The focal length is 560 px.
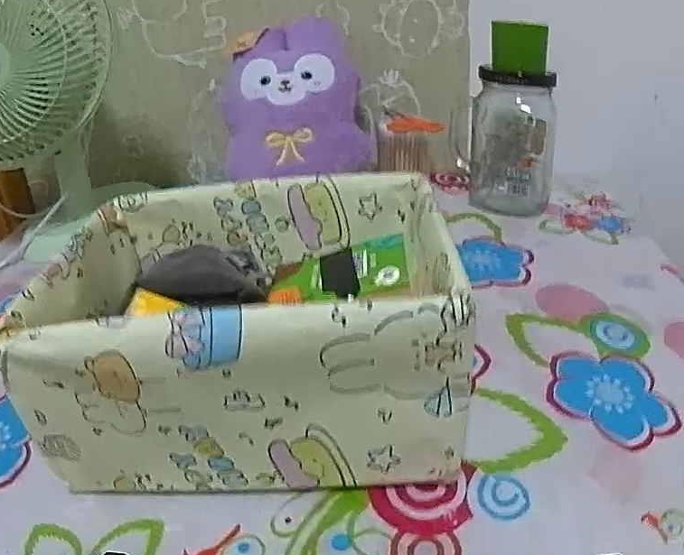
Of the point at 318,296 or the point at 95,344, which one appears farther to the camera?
the point at 318,296

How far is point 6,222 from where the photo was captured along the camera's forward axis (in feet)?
2.112

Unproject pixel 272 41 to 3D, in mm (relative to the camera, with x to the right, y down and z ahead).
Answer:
(-72, -252, 546)

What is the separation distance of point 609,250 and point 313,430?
353 millimetres

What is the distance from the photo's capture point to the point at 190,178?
665mm

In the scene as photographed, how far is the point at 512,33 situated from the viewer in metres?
0.450

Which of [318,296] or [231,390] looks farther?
[318,296]

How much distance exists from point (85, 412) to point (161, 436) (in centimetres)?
3.4

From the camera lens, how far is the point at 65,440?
215 millimetres

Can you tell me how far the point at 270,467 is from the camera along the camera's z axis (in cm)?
22.5

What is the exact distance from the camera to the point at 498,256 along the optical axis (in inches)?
17.29

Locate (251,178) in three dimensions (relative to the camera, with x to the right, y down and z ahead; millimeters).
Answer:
(-84, -96, 517)

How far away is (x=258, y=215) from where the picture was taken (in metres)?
0.330

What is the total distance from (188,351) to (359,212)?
0.536 feet

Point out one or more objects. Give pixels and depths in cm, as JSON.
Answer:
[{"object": "floral-clothed table", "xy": [593, 510], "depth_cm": 21.6}]

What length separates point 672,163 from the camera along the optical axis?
0.608 meters

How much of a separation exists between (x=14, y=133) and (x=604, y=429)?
50.1 cm

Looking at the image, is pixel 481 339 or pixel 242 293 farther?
pixel 481 339
